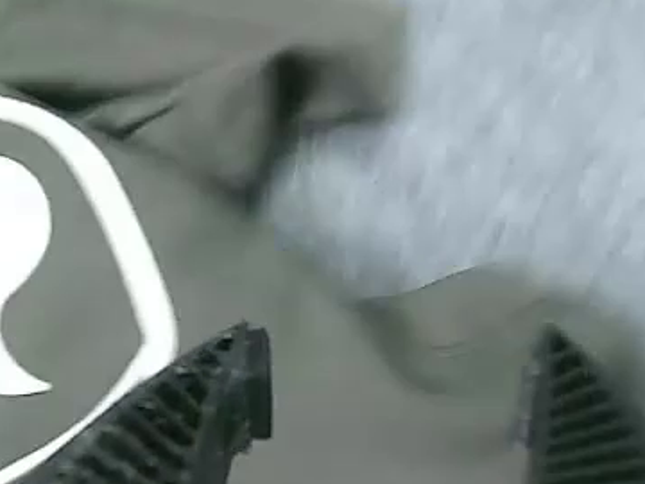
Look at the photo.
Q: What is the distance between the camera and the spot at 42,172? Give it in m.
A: 0.220 meters
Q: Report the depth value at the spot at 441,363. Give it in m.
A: 0.235 meters
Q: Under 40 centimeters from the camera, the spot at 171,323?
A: yes
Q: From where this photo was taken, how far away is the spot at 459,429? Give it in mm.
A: 234 millimeters
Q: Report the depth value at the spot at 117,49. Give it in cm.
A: 23.1 centimeters
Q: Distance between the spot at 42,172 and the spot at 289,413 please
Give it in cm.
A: 9.5 centimeters
